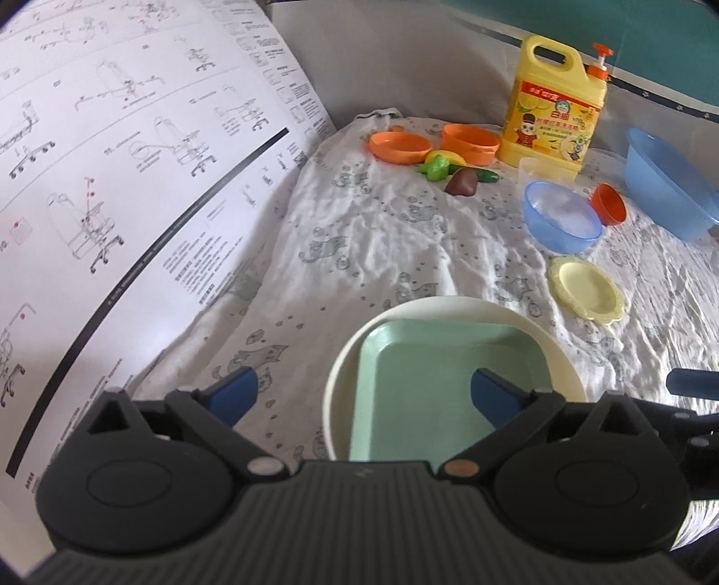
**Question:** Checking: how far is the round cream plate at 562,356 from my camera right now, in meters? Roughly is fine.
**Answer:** Estimated at 0.22 meters.

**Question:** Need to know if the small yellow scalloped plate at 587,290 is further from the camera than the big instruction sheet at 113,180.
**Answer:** Yep.

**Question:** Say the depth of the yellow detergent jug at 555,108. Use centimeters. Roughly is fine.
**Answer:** Estimated at 39 centimeters.

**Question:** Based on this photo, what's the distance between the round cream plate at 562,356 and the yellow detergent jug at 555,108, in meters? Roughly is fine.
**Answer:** roughly 0.39 meters

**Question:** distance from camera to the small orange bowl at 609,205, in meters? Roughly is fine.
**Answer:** It's about 0.39 meters away.

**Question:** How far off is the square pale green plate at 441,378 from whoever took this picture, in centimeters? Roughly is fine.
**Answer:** I'd say 23 centimeters.

